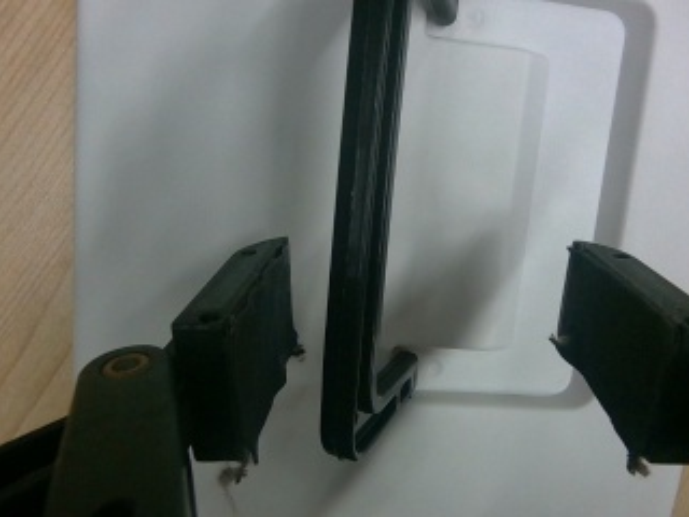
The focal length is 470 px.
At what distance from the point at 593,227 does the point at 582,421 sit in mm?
58

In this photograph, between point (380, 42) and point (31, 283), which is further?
point (31, 283)

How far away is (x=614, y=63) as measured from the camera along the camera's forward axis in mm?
123

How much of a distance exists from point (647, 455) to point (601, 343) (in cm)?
2.0

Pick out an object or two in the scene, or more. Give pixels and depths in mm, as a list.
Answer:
- white lid (177, 130): 126 mm
- handle (364, 216): 70 mm

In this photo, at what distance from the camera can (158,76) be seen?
12.5 cm

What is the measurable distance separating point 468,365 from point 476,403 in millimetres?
12

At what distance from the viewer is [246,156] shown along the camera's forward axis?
0.418 feet

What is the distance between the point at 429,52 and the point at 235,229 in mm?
68

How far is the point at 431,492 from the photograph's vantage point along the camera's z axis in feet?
0.453

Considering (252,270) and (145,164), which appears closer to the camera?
(252,270)

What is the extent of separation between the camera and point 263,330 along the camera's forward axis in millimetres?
85

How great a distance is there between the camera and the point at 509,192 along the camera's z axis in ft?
0.417

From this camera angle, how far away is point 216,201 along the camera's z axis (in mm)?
129

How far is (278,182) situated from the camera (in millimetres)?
129

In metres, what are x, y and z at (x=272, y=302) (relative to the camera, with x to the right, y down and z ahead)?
(-0.013, 0.008, 0.089)

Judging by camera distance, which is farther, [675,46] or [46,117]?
[46,117]

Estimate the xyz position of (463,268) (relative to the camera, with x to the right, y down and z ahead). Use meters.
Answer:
(0.034, 0.003, 0.130)
